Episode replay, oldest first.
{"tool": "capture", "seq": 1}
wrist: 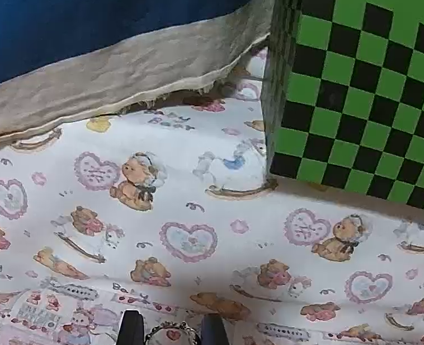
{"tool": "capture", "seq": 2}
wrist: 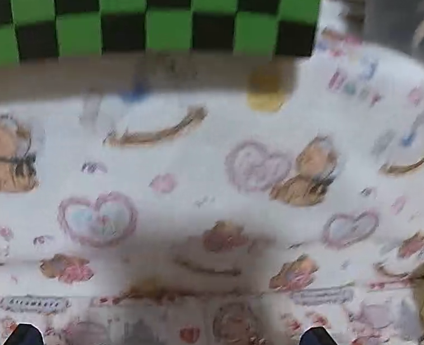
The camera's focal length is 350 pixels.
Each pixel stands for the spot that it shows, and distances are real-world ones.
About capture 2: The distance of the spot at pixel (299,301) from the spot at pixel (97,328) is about 12 cm.
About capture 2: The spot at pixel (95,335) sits 16 cm from the camera.
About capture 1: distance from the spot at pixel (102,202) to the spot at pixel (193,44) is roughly 12 cm
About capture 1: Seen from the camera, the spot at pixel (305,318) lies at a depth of 25 cm.
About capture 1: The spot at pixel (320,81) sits 14 cm from the camera.
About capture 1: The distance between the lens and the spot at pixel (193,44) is 20 cm.
